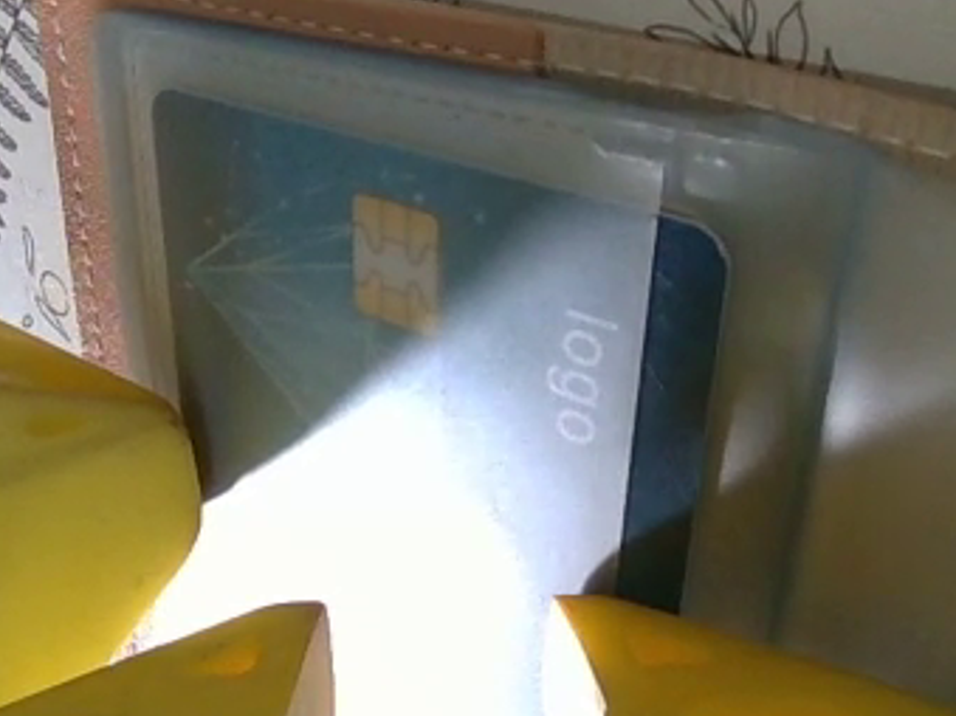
Could you tell me the side and height adjustment to line the gripper up with the blue credit card at 342,260 in centimetres? Answer in a sentence.
Answer:
Shift it 0.9 cm to the left and 2.9 cm up.
